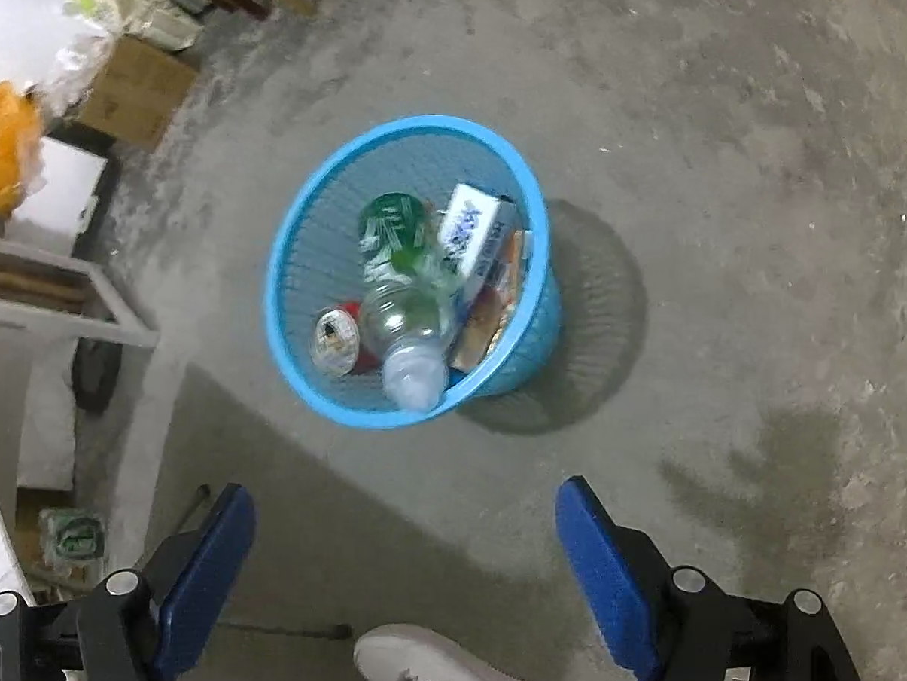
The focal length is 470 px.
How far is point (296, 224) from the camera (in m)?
0.406
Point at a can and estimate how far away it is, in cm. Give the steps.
Pixel: (337, 341)
Opposite edges: (328, 309), (347, 374)
Size in pixels = sqrt((347 - 328)^2 + (374 - 309)^2) = 68 px
True size: about 5.8 cm
Depth = focal length * true size / size in pixels = 470 * 5.8 / 68 = 40.1 cm
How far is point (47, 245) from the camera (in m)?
1.163
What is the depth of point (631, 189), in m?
0.443
